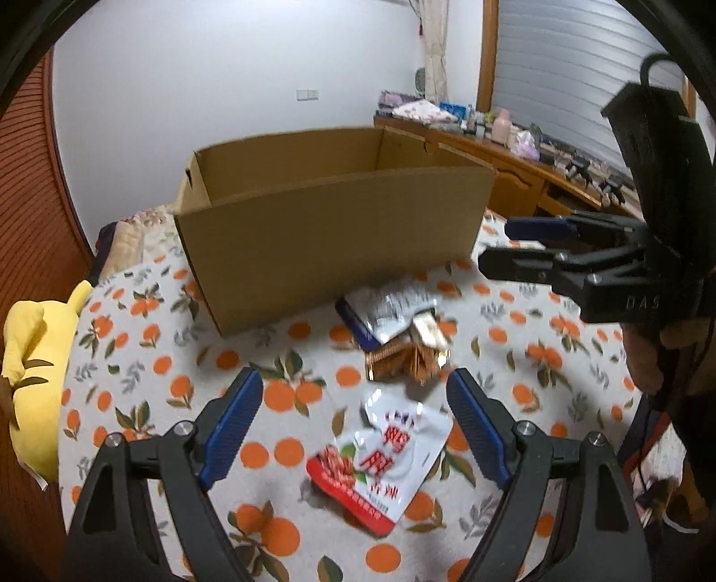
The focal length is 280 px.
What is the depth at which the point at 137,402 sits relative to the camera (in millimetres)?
165

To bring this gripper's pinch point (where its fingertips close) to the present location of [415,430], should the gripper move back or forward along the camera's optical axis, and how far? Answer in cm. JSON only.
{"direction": "forward", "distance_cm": 3.2}

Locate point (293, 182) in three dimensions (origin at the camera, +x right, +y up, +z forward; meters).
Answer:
(-0.095, 0.175, 0.389)

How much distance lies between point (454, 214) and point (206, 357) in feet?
0.896

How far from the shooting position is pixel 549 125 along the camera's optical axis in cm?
115.0

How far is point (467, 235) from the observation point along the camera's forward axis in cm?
30.1

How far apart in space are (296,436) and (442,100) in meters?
2.306

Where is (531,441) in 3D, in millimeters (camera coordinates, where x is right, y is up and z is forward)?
(54, -44, 63)

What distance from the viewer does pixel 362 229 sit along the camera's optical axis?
0.220 m

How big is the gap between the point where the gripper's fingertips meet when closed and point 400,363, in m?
0.075

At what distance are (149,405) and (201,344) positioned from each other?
76mm

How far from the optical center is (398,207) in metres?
0.221

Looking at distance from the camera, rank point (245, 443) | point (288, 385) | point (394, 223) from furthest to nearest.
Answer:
point (394, 223) → point (288, 385) → point (245, 443)

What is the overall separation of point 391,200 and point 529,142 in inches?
59.62

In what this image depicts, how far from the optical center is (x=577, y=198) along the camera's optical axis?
3.099ft

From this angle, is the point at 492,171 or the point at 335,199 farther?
the point at 492,171

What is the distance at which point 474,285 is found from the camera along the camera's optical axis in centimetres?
29.5

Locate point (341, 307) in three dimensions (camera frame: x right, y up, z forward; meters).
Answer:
(-0.013, -0.009, 0.257)

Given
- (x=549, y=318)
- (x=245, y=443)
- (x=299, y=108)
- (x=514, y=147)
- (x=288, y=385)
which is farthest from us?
(x=299, y=108)

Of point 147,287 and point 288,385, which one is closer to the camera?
point 288,385

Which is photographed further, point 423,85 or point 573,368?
point 423,85

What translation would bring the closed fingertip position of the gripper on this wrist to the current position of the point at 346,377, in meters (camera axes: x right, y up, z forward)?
(-0.007, -0.027, 0.075)

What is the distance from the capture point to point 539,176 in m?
1.028

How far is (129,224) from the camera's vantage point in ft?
2.665

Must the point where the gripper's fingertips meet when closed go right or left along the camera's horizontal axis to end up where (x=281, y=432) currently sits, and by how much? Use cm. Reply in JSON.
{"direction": "left", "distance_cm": 5.1}

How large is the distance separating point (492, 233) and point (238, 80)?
1940mm

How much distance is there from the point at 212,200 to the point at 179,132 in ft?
5.629
